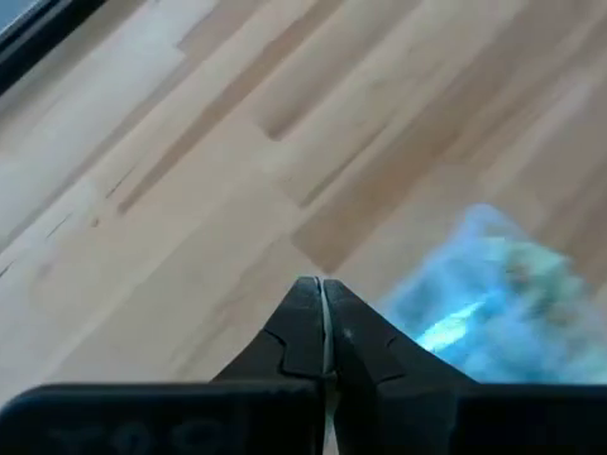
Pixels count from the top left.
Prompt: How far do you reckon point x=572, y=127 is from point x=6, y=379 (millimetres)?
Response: About 425 millimetres, straight-line.

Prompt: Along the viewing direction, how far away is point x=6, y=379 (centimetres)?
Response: Looks like 26.1 centimetres.

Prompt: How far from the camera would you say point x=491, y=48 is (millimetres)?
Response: Close to 308 millimetres.

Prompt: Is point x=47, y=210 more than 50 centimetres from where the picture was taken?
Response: no

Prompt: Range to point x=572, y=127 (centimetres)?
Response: Approximately 29.5 centimetres.

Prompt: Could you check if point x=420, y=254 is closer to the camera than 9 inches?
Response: no

